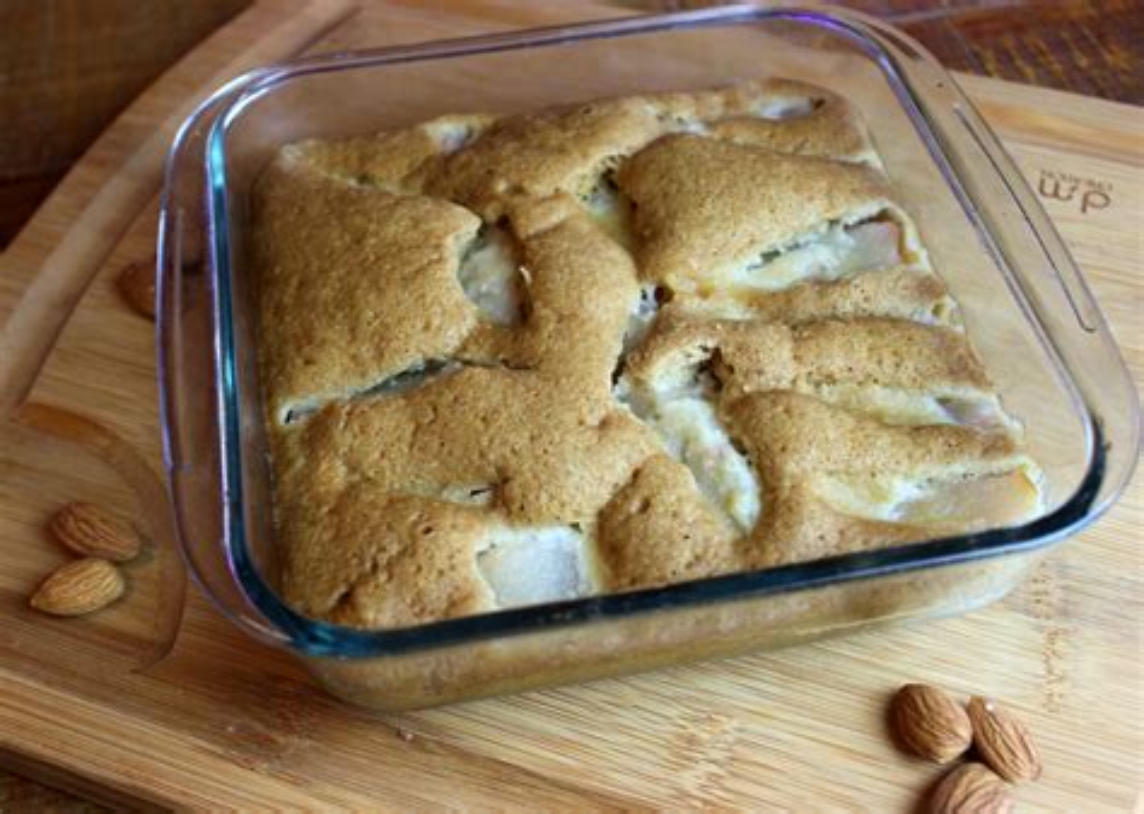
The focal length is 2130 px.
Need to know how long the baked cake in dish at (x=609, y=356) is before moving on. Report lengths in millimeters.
184 millimeters

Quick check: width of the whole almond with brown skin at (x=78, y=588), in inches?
0.5 inches

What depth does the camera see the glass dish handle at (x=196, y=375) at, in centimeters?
55.7 centimeters

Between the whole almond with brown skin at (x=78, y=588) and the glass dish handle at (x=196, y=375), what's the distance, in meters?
0.063 meters

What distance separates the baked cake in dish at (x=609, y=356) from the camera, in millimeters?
551 millimeters

